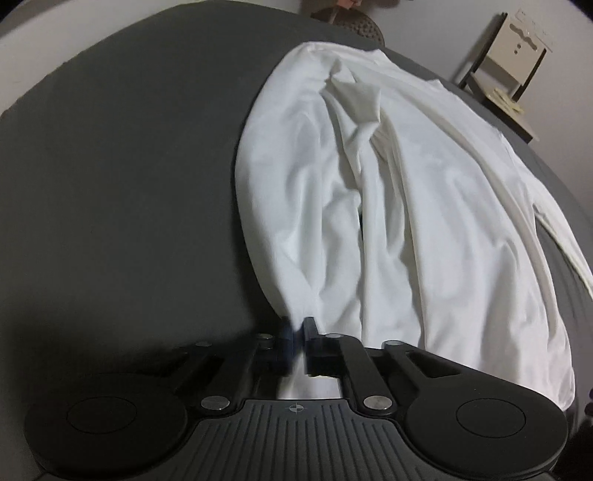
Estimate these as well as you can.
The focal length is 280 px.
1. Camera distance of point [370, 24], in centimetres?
109.1 cm
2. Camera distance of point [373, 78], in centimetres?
34.6 cm
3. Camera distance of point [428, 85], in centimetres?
40.7 cm
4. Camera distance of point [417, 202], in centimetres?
23.0 cm
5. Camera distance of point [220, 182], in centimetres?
19.2 cm
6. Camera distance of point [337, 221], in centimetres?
20.5 cm
